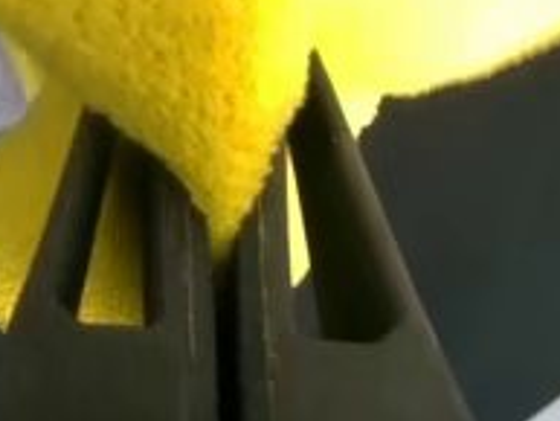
2 inches: is pixel <280, 349> farther than that from the camera? Format: JSON
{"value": true}
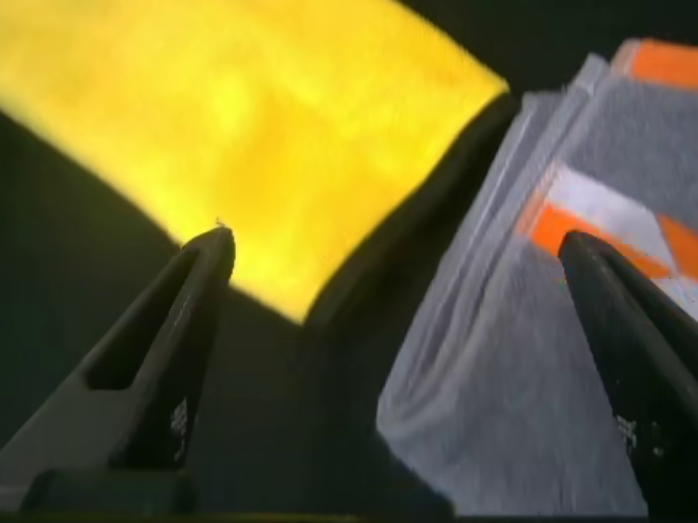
4 inches: is the folded grey towel @ <498, 392> farther than that from the camera? Format: JSON
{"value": true}
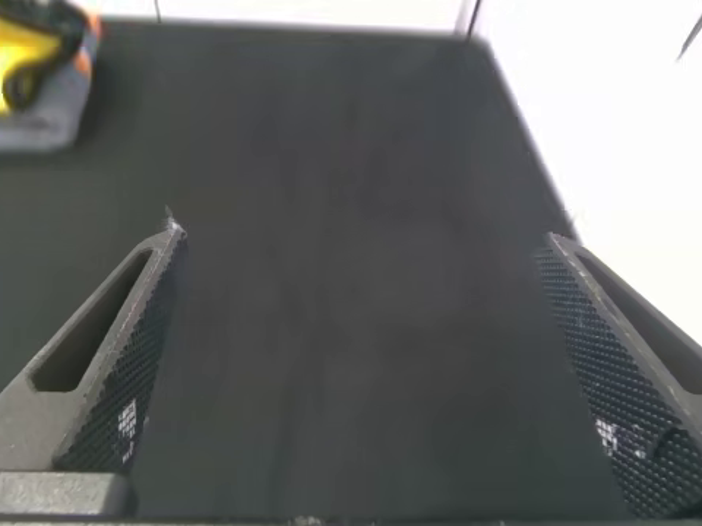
33 inches: is the grey towel @ <2, 130> farther than that from the camera? Format: JSON
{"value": false}
